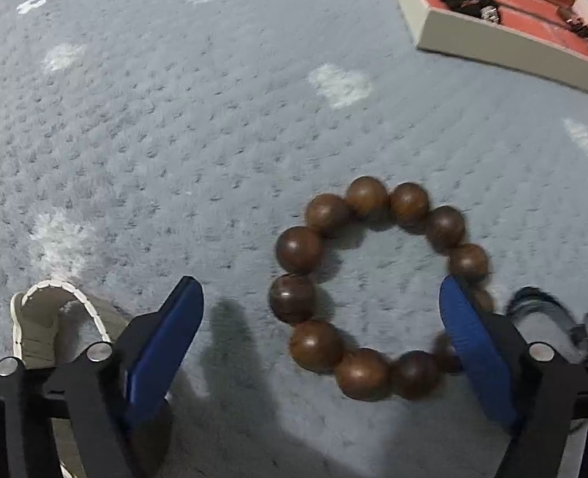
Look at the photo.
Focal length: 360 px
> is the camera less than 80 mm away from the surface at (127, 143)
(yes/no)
no
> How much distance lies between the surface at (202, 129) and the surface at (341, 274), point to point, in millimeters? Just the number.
100
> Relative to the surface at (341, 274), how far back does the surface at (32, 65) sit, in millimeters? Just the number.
44
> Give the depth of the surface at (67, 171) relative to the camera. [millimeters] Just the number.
154
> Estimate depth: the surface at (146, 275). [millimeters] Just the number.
138
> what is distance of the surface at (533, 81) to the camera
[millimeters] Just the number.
219
